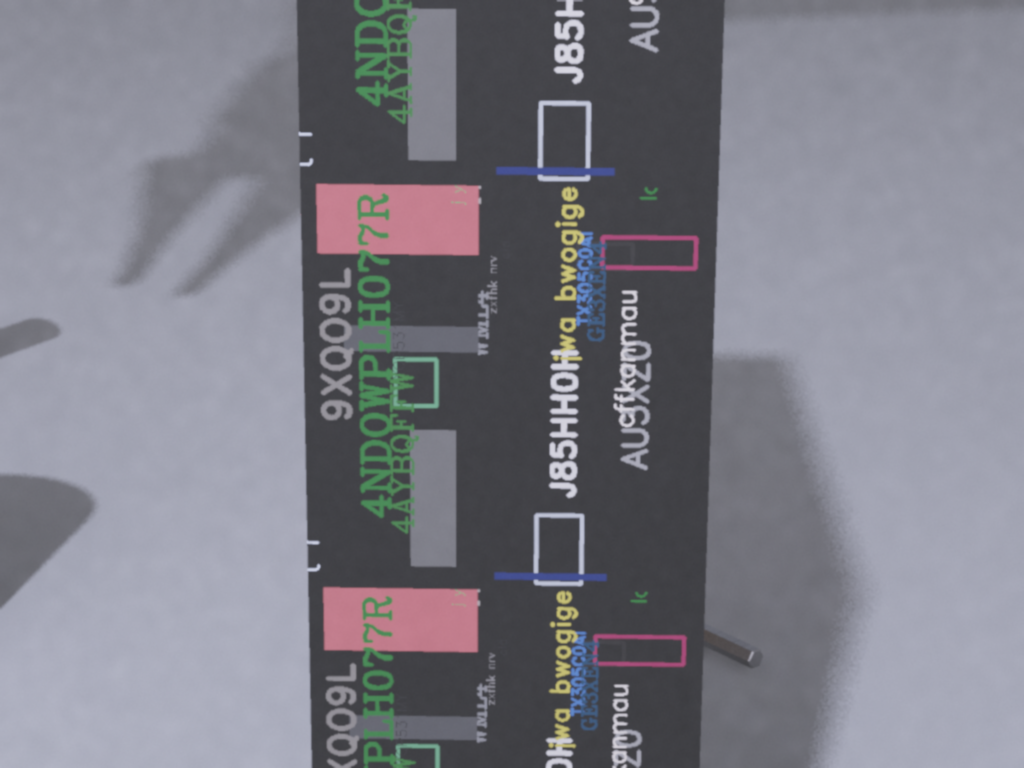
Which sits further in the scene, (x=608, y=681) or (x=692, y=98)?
(x=608, y=681)

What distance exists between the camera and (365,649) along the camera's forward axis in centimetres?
33.2

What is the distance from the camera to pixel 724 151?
50.70 inches

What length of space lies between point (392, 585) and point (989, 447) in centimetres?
50.9

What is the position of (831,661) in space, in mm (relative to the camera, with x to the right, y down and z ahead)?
(85, 74, 633)

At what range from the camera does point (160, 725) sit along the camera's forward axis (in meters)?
0.592

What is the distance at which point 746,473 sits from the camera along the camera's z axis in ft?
2.553

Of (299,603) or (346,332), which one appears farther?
(299,603)

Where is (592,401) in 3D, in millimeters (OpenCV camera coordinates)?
(11, 2, 320)

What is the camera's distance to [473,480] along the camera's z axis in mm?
324

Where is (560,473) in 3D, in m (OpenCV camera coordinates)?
(0.007, 0.012, 0.323)

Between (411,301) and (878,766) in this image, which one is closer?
(411,301)

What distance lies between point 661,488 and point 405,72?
6.6 centimetres

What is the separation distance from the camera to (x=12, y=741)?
583 mm

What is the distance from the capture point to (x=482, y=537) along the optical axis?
326mm

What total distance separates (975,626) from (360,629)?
1.179ft

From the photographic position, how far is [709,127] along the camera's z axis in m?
0.309

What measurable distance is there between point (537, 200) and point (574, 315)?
16 millimetres

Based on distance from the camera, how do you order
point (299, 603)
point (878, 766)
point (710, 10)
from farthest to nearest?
1. point (299, 603)
2. point (878, 766)
3. point (710, 10)

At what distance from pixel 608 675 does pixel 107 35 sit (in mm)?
1396

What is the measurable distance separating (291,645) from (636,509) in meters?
0.329

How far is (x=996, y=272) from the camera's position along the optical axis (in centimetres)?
103.7

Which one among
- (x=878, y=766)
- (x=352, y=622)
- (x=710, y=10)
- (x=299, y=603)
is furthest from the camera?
(x=299, y=603)
